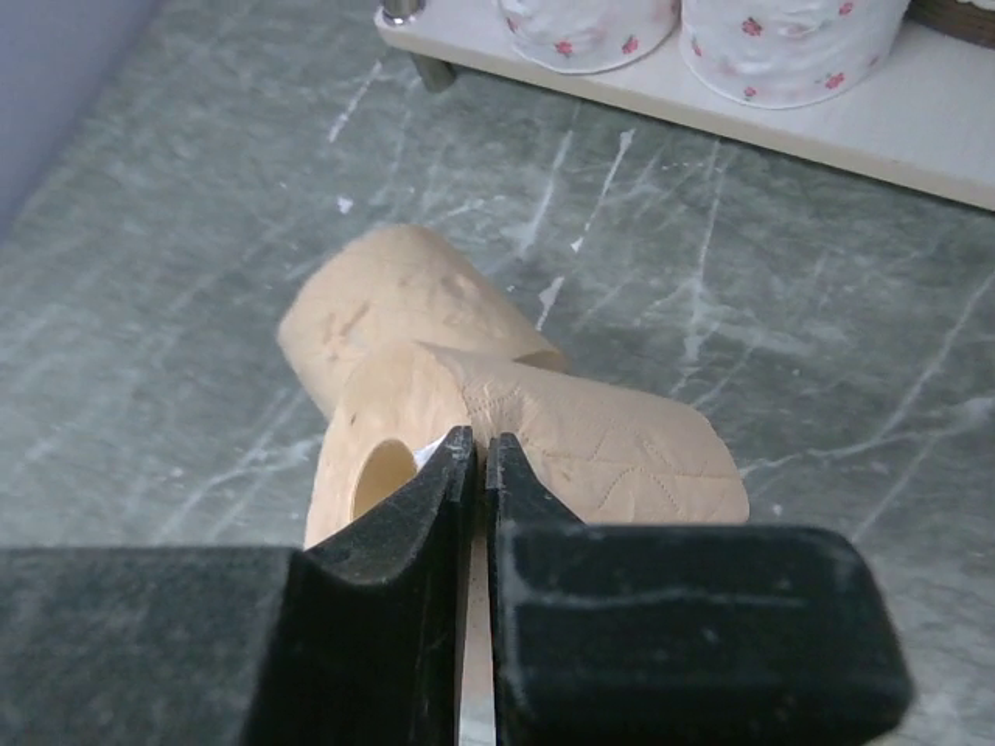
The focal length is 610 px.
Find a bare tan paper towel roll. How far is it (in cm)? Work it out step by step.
Position in the image: (398, 283)
Endpoints: (279, 337), (499, 293)
Size in the image = √((499 - 279)² + (337 - 293)²) = 224 px
Actual size ≈ 11.8 cm
Depth = focal length × actual size / size in the image = 610 × 11.8 / 224 = 32.1 cm
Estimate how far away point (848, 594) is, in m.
0.033
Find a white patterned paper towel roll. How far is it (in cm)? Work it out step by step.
Position in the image: (765, 53)
Endpoints: (683, 54), (886, 54)
Size in the image = 886 - 683 = 203 px
Actual size ≈ 9.8 cm
Depth = focal length × actual size / size in the image = 610 × 9.8 / 203 = 29.4 cm
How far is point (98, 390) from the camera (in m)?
0.456
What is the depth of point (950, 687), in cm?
27.1
